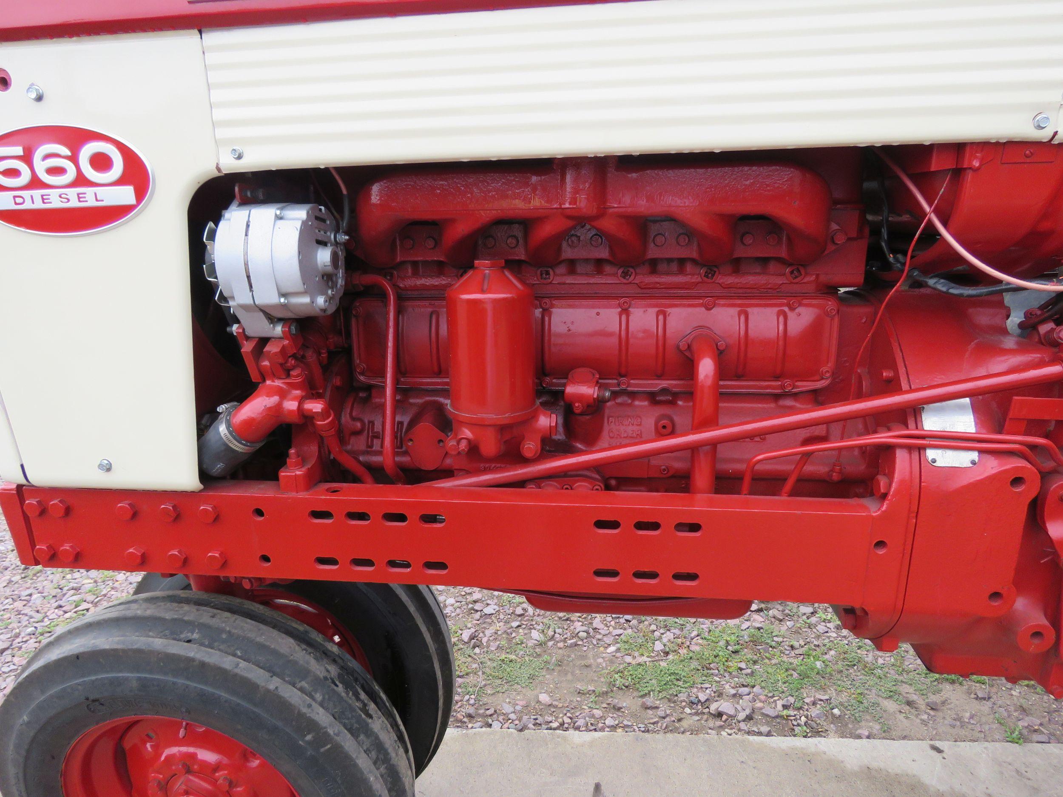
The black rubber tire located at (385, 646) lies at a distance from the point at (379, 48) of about ninety-eight centimetres.
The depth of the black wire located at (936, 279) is one hundred seven centimetres.
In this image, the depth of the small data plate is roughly ninety-seven centimetres.
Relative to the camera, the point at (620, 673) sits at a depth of one hundred seventy-eight centimetres.
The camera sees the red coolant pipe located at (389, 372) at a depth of one hundred ten centimetres.
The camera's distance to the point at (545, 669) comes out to one hundred eighty-one centimetres.
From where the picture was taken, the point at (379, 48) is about eighty-seven centimetres away.
